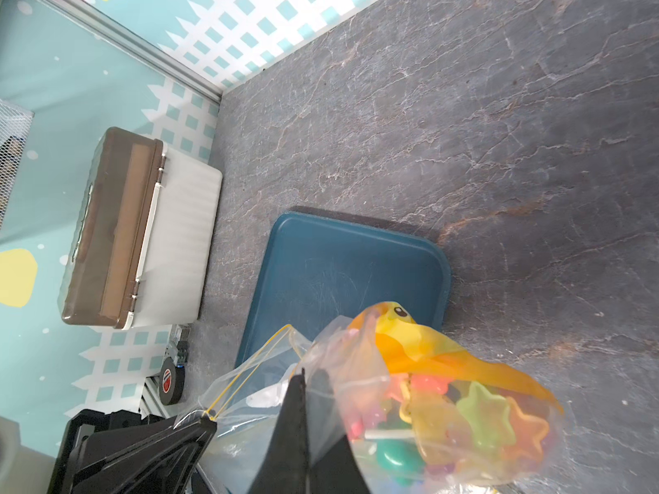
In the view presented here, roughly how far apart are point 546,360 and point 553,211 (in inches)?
4.09

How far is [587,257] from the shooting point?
0.697ft

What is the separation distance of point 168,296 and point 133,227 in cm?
13.2

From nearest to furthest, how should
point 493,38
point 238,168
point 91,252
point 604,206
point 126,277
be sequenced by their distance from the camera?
point 604,206 < point 493,38 < point 91,252 < point 126,277 < point 238,168

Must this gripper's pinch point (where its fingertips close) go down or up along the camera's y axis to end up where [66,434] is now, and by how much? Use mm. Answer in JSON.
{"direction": "down", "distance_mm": 73}

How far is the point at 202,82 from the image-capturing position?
0.70 metres

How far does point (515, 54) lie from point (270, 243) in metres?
0.35

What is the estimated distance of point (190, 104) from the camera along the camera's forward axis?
2.333ft

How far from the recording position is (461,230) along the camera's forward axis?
26.8 cm

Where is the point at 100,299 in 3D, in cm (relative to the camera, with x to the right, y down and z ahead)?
(-38.1, 8.1, 42.8)

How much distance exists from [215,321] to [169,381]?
17.6cm

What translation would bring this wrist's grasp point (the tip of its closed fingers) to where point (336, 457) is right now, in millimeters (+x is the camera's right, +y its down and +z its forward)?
(9, -4, -32)

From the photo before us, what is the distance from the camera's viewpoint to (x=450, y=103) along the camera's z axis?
0.30 m

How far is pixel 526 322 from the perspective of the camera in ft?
0.74

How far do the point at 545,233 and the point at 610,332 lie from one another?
0.232ft

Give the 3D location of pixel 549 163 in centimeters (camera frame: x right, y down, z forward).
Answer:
(17.3, -6.3, 23.5)

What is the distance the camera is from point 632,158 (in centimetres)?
20.7

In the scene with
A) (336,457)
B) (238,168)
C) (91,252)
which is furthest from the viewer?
(238,168)

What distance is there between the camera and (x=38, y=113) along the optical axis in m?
0.49

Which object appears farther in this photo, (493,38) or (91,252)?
(91,252)

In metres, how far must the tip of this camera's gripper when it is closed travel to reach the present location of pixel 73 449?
0.19

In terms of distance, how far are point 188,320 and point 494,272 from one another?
1.740 ft

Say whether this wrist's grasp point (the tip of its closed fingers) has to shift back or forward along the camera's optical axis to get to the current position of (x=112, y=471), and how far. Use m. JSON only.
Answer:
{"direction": "forward", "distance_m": 0.061}

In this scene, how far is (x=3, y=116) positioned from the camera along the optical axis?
37.5cm

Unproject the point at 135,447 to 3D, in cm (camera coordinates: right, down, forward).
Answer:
(-12.2, 11.7, 16.5)

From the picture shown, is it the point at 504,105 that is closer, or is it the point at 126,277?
the point at 504,105

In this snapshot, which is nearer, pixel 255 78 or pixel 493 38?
pixel 493 38
